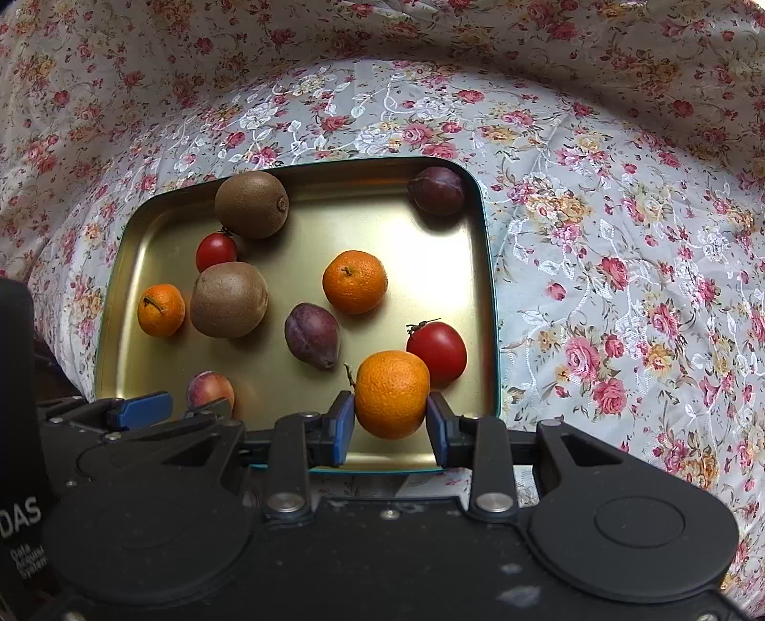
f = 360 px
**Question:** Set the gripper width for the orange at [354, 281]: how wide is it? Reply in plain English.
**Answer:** To fit around the orange at [354, 281], the fingers should spread 40 millimeters.

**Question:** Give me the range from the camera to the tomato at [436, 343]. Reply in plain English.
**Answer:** By my estimate, the tomato at [436, 343] is 205 millimeters from the camera.

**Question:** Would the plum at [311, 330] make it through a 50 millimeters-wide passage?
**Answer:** Yes

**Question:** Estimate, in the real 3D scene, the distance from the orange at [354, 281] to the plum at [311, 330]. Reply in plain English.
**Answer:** The distance separating the orange at [354, 281] and the plum at [311, 330] is roughly 40 millimeters.

